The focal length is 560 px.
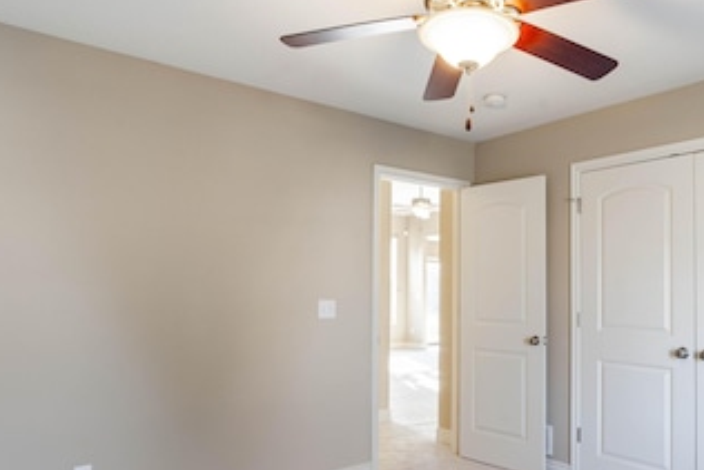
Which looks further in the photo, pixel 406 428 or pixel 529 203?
pixel 406 428

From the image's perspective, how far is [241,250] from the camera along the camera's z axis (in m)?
3.47

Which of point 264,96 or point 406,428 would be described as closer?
point 264,96

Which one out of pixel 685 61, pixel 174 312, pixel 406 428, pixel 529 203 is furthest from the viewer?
pixel 406 428

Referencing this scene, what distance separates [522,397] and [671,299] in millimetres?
1298

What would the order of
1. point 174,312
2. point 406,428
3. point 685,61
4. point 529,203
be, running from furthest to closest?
point 406,428 > point 529,203 > point 174,312 > point 685,61

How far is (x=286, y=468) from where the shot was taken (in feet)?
11.4

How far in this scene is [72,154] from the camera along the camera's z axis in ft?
10.1

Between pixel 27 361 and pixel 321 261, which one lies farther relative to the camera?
pixel 321 261

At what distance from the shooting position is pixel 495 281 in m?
4.06

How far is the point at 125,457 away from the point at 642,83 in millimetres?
3430

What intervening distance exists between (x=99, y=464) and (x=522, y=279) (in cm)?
270

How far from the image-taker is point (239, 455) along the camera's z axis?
3.35m

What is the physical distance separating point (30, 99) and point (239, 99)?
986 mm

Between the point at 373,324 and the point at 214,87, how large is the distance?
1.73 metres

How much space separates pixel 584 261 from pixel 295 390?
6.65 feet

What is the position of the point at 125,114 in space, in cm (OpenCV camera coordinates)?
(-109, -60, 322)

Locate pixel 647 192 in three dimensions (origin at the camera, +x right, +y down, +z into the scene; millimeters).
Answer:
(1804, -261, 3141)

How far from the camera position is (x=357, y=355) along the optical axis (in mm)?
3792

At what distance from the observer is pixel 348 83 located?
336 centimetres

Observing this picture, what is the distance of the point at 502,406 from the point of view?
12.8ft

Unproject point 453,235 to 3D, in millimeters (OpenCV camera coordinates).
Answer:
(905, 6, 4721)

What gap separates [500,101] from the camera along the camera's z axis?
11.3 ft
